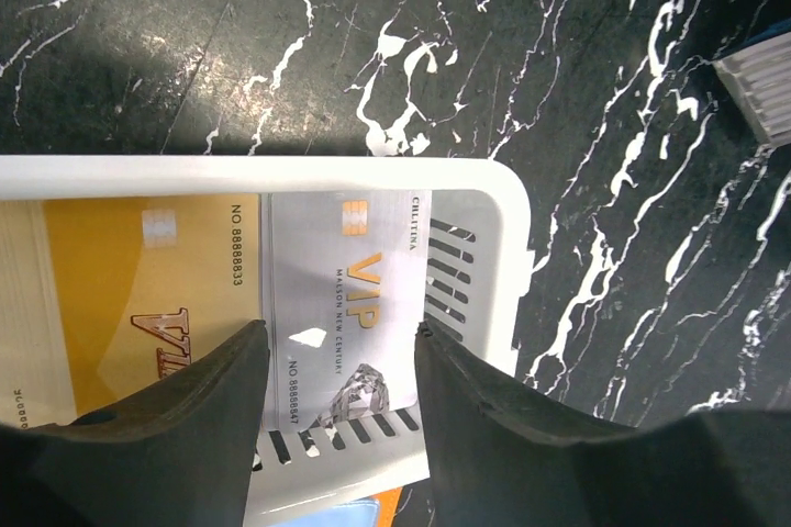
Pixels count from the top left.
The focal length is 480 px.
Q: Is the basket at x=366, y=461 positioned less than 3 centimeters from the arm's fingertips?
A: No.
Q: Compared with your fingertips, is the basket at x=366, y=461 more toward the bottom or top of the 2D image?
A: Bottom.
